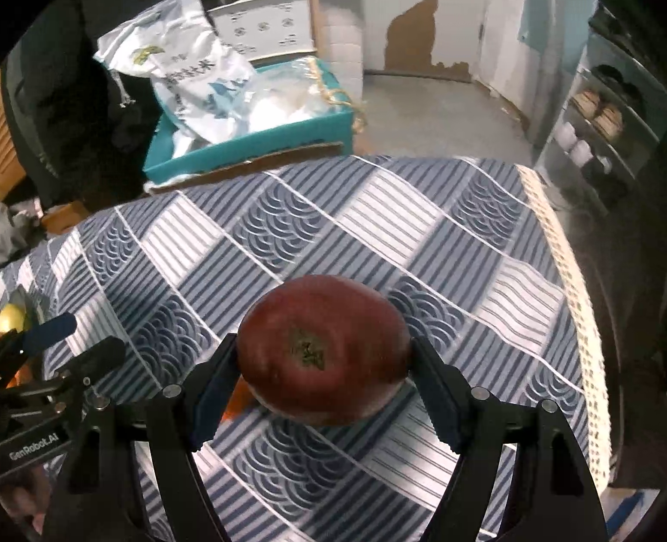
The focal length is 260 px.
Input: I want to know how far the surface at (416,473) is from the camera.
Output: 14 centimetres
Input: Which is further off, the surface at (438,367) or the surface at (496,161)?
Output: the surface at (496,161)
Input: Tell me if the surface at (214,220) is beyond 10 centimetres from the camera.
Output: yes
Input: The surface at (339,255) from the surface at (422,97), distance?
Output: 126 centimetres
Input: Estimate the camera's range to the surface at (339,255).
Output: 23 centimetres
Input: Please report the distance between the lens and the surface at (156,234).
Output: 23 centimetres
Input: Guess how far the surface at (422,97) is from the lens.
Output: 105 centimetres
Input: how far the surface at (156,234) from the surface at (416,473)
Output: 32 centimetres
